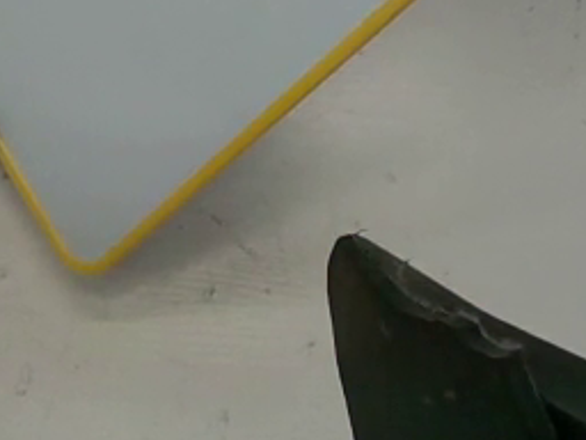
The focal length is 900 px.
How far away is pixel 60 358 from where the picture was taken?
409 millimetres

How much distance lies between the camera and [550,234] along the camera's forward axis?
445 millimetres

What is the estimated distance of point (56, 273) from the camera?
16.43 inches

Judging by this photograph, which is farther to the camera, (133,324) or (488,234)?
(488,234)

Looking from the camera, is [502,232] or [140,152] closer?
[140,152]

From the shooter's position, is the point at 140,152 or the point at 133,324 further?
the point at 133,324

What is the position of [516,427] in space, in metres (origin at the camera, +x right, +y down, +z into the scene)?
(0.019, 0.018, 0.087)

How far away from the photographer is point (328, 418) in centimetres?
41.5

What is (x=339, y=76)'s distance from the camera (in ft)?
1.49

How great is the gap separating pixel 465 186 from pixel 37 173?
7.95 inches

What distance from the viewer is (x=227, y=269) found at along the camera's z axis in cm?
42.6

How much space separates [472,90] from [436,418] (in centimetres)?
37.0

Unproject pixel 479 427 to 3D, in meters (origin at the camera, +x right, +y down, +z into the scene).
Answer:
(0.018, 0.020, 0.095)

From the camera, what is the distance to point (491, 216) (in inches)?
17.51

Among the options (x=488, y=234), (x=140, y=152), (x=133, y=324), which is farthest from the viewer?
(x=488, y=234)

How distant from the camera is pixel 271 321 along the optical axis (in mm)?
422

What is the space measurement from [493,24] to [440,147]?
72 millimetres

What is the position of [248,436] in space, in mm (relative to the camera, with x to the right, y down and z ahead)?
(-21, 96, 409)

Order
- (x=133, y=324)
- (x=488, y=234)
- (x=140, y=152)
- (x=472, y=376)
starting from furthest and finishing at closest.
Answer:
(x=488, y=234) → (x=133, y=324) → (x=140, y=152) → (x=472, y=376)

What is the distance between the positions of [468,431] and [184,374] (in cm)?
32.6

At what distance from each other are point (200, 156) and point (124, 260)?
0.09m

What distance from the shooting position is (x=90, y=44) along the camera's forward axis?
37.2 cm

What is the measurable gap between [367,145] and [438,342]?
1.135 feet
